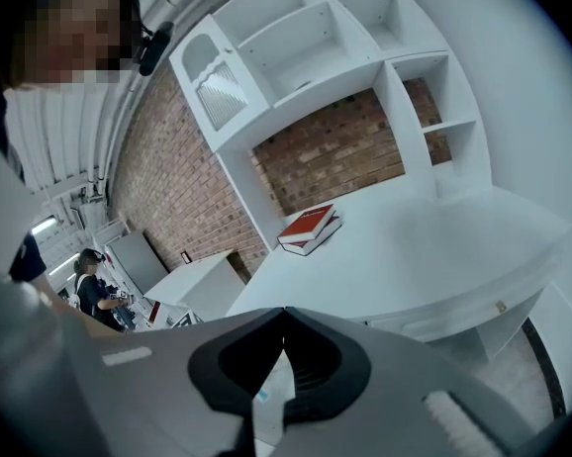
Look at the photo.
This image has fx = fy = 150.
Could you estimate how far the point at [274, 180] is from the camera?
86.3 cm
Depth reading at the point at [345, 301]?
27.5 cm
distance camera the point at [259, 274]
55.5 cm
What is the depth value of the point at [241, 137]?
55.5 cm
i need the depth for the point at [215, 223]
115.9 cm
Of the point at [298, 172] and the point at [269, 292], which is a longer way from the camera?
the point at [298, 172]
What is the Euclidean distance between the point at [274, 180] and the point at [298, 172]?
15.1 cm
